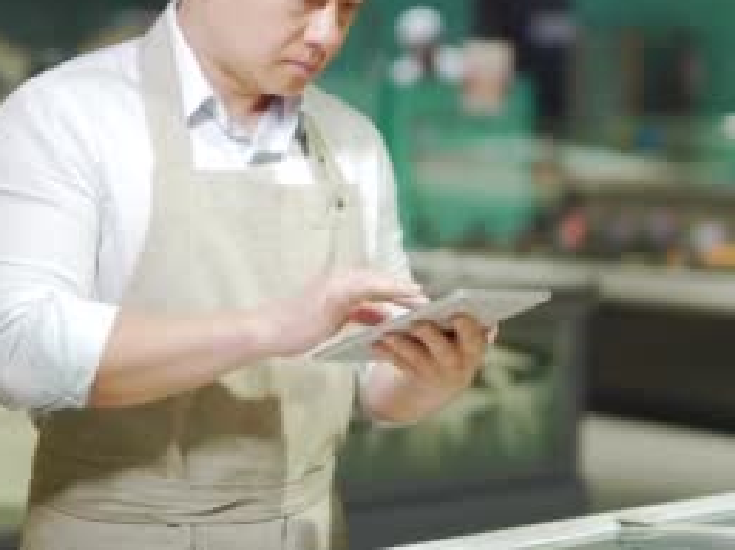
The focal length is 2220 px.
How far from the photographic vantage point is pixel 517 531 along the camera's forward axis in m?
2.37

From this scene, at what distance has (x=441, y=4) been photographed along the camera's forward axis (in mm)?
13250

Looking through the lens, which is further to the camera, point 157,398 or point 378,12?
point 378,12

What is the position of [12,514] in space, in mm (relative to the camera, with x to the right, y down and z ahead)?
(-848, 573, 5311)

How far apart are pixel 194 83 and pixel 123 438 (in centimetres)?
40

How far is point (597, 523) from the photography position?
2.40 m

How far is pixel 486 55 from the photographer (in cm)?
1047

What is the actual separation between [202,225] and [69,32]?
12896 mm

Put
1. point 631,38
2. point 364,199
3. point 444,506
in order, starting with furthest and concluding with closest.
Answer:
point 631,38, point 444,506, point 364,199

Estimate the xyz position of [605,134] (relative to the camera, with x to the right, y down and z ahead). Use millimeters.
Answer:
(1068, -629, 9915)

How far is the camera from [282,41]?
7.82ft

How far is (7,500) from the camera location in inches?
209

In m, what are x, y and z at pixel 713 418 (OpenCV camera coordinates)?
(1.39, 0.57, 8.94)

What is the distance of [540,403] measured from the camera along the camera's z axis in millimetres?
6645

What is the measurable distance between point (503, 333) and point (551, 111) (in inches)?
268

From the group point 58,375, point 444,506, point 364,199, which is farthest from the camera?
point 444,506

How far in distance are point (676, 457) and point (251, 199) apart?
20.0ft

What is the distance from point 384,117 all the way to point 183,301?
25.5ft

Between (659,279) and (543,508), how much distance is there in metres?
2.66

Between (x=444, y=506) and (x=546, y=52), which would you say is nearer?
(x=444, y=506)

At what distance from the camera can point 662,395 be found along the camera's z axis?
9.14 m

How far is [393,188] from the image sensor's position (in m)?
2.64

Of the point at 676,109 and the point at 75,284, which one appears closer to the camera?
the point at 75,284
